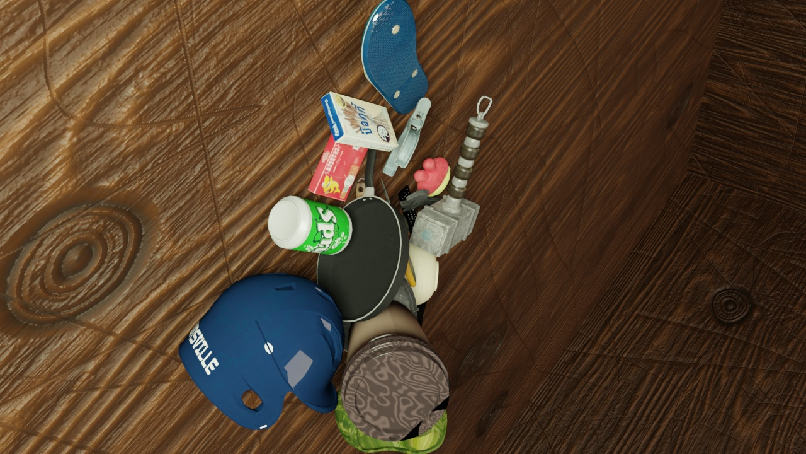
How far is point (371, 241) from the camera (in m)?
1.019
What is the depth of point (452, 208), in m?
1.148
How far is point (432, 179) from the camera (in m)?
1.230
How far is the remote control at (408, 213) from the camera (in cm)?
127.6
